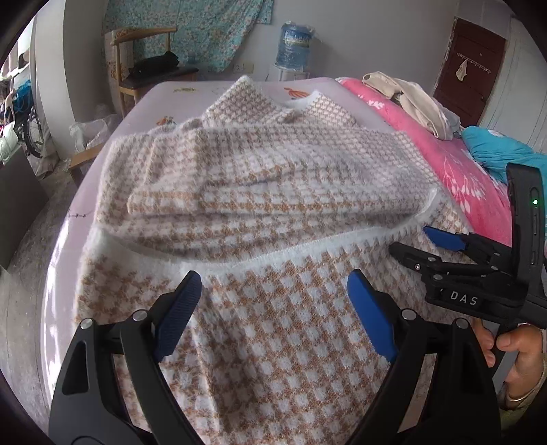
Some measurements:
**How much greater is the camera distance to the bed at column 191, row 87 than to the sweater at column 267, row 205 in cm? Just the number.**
26.9

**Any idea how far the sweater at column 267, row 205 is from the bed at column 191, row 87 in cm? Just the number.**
47.1

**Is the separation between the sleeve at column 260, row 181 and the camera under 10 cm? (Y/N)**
N

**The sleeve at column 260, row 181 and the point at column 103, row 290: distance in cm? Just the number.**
15.8

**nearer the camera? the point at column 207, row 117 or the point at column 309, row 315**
point at column 309, row 315

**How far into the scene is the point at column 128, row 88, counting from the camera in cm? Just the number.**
69.7

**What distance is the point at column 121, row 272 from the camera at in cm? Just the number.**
11.6

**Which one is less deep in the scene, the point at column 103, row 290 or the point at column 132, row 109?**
point at column 103, row 290

